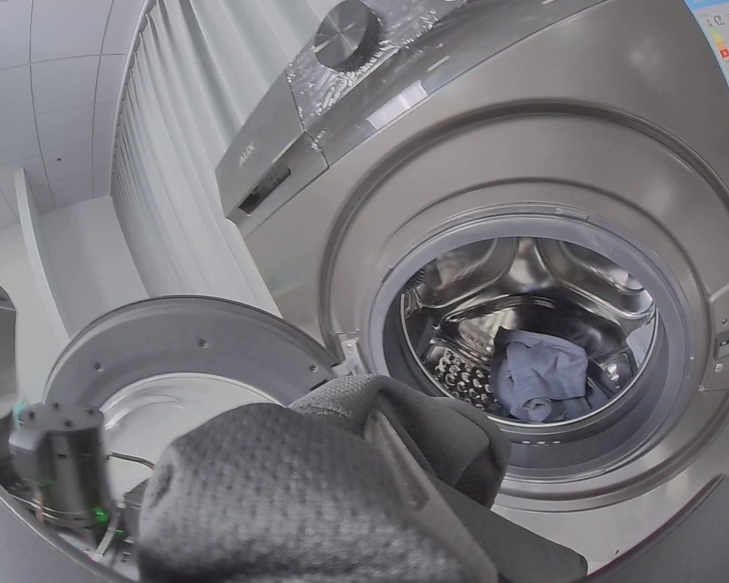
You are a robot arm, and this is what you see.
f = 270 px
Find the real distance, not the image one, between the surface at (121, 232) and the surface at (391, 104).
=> 456.1 cm
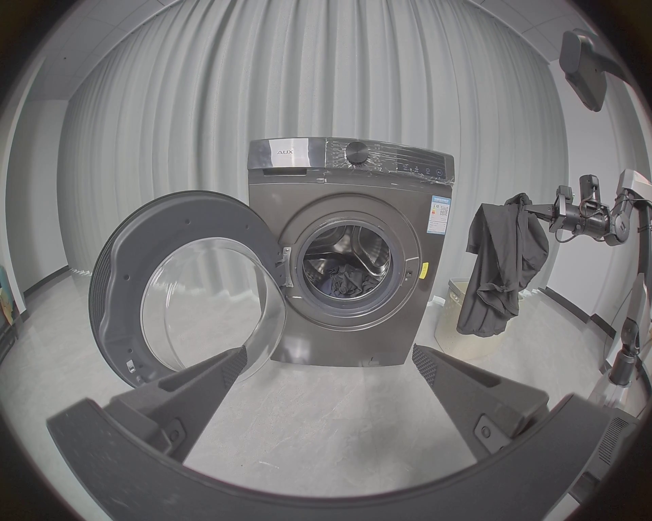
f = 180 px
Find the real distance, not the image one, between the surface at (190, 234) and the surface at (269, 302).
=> 22.9 cm
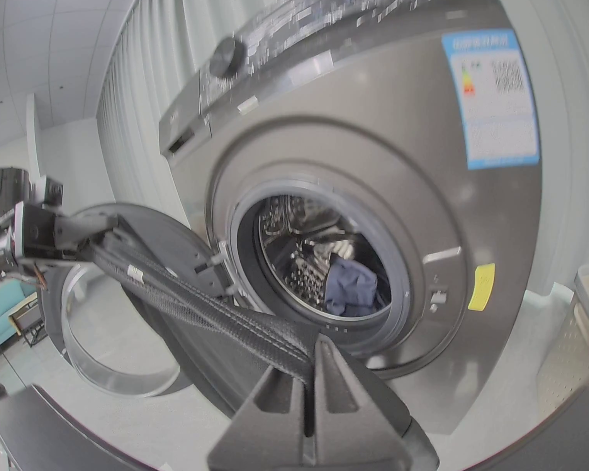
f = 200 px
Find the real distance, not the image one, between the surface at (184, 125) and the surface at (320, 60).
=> 26.1 cm
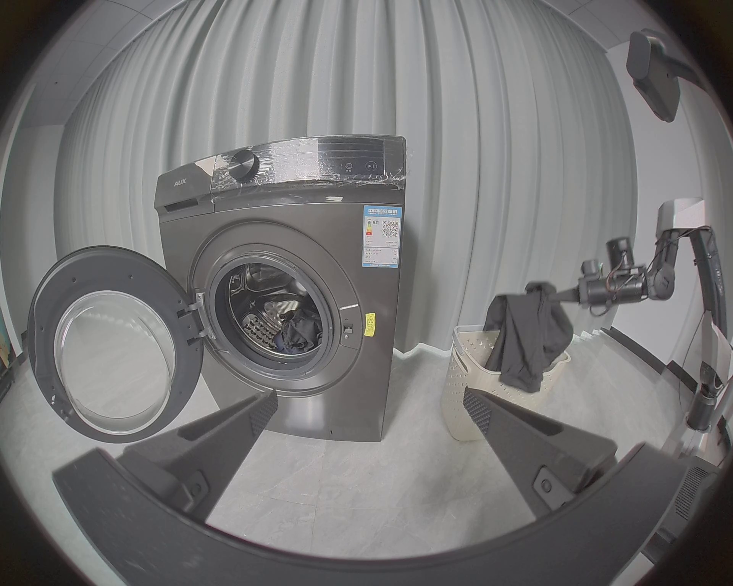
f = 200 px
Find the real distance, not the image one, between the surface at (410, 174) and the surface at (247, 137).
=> 76.4 cm
